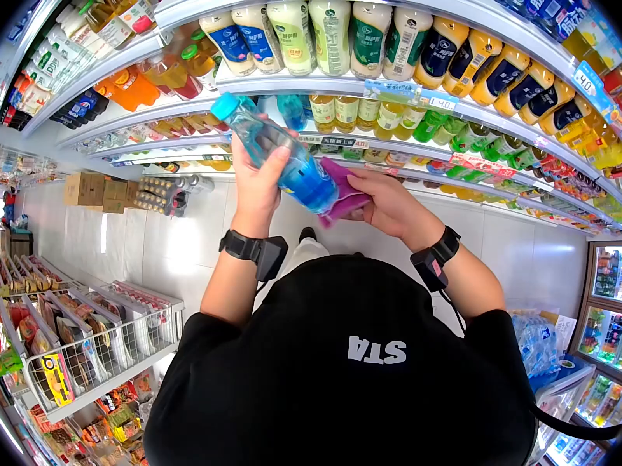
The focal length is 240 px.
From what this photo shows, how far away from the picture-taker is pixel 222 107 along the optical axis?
216 mm

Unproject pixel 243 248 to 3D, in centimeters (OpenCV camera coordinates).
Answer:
(-9.7, 2.3, 33.3)

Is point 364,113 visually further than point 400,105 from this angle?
Yes

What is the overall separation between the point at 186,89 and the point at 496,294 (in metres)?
0.78

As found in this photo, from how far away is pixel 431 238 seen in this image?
31.5cm

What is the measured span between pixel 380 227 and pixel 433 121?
368 millimetres

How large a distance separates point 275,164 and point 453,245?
0.900 ft

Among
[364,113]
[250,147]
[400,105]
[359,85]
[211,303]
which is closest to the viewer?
[250,147]

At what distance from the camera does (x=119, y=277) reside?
1.48 meters

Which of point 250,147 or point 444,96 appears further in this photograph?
point 444,96

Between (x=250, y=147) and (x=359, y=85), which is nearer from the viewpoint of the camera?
(x=250, y=147)

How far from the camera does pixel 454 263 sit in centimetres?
30.6

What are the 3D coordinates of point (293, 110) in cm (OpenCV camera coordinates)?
(-4.6, -32.7, 57.9)

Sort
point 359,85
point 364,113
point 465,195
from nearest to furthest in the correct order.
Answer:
point 359,85
point 364,113
point 465,195

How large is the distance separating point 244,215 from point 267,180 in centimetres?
6.9

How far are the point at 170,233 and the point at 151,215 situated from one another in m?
0.23

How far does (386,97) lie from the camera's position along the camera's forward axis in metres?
0.41

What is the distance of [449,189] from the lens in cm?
110.8

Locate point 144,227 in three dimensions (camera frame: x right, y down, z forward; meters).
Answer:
(-1.267, -0.041, 1.501)

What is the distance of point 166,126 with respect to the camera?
659mm

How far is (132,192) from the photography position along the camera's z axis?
126.3 cm

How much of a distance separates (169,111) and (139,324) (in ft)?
3.80

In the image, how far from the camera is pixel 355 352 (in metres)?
0.19
